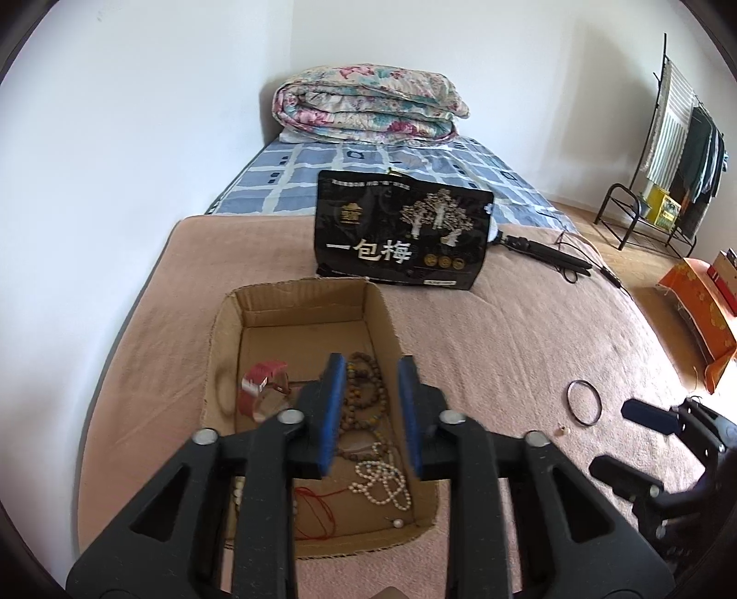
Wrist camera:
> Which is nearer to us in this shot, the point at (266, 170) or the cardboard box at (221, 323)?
cardboard box at (221, 323)
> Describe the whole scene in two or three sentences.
A bed in a white-walled room is covered with a pinkish-tan blanket and a blue patterned sheet, with a folded floral quilt at the far end. An open cardboard box holding bead strings, a pearl-like strand and red cord sits in front of a black package with Chinese writing. Dark gripper jaws reach in from the bottom, and a clothes rack and a table with an orange cover are on the right.
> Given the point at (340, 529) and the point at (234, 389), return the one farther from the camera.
point at (234, 389)
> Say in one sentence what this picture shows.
A robot gripper reaches over an open cardboard box of beads and jewelry on a bed with a pinkish-tan cover, with a black package standing behind it.
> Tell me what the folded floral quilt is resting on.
It is resting on the far end of the bed with the blue patterned sheet.
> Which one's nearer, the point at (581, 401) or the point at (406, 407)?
point at (406, 407)
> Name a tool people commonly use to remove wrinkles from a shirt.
An iron
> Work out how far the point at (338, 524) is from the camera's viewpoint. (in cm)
17.8
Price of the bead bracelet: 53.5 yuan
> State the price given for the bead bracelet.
53.5 yuan
